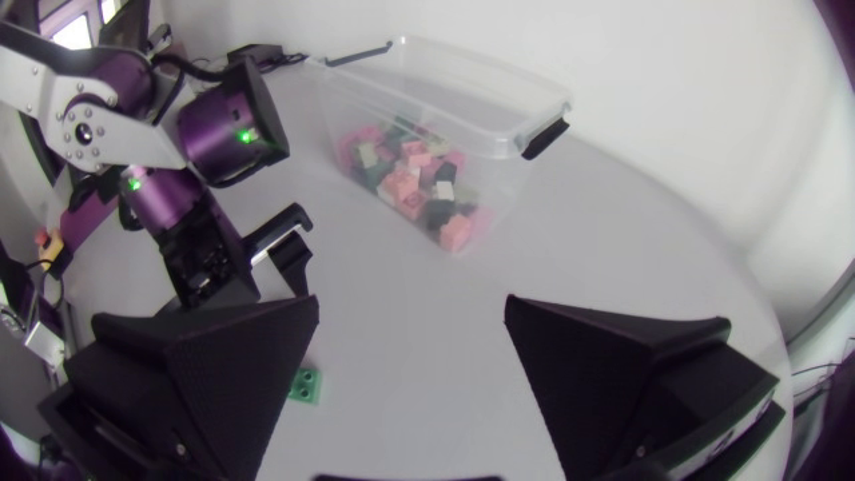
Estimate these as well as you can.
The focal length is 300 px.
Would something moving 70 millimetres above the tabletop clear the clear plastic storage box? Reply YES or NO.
NO
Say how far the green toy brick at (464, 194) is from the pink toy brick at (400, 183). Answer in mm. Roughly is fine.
Around 98 millimetres, point to point.
